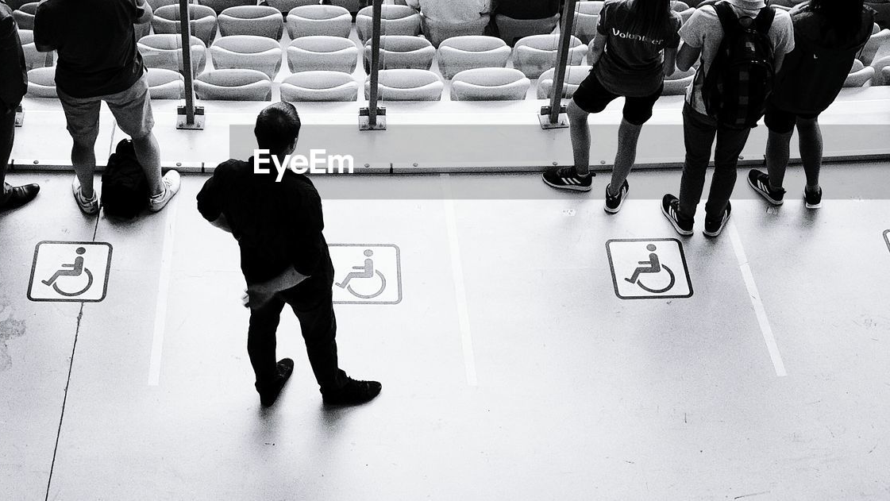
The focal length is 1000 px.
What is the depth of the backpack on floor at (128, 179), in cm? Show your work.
Edges: (125, 139), (125, 220)
Physical size ≈ 38.9 cm
Apparent size = 220 - 139 = 81 px
Depth = focal length · physical size / apparent size = 1000 · 38.9 / 81 = 480.2 cm
